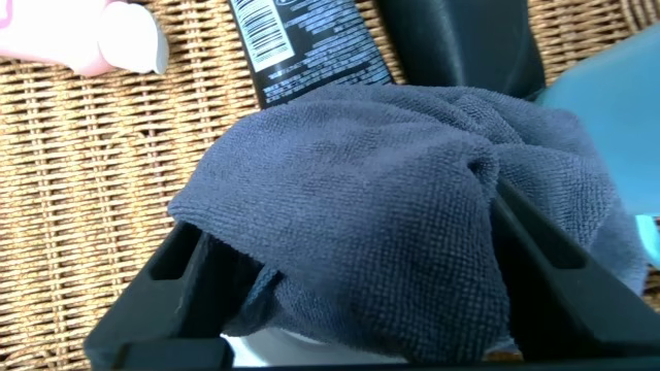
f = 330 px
Input: Say whether the spot at pixel x=430, y=59 sits closer to the lens than the spot at pixel x=81, y=88 does. (yes/no)
Output: Yes
Input: Give me the range from the camera to the spot at pixel x=22, y=356. Report lengths in centimeters.
Output: Approx. 16.4 centimeters
Input: How much greater is the camera distance to the spot at pixel x=316, y=85 than to the spot at pixel x=575, y=263? Report lengths in centimeters.
Output: Approx. 6.9 centimeters
